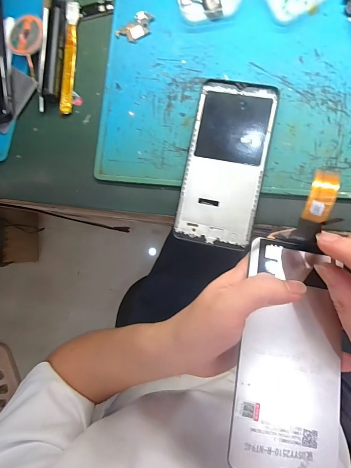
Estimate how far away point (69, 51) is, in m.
0.294
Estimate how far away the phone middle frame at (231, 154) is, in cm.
27.2
